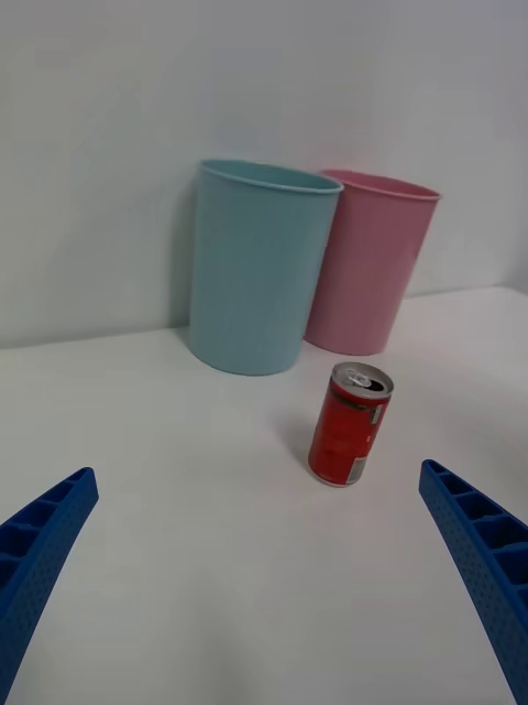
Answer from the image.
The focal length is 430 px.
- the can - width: 48 millimeters.
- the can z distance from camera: 356 millimeters.
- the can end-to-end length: 112 millimeters.
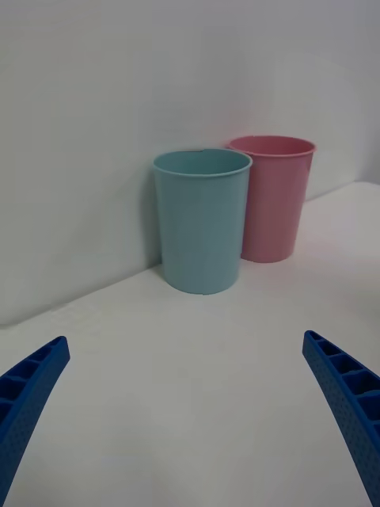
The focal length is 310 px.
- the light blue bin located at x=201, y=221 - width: 145 millimeters.
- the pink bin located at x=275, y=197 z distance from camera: 568 millimeters.
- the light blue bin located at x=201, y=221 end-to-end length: 266 millimeters.
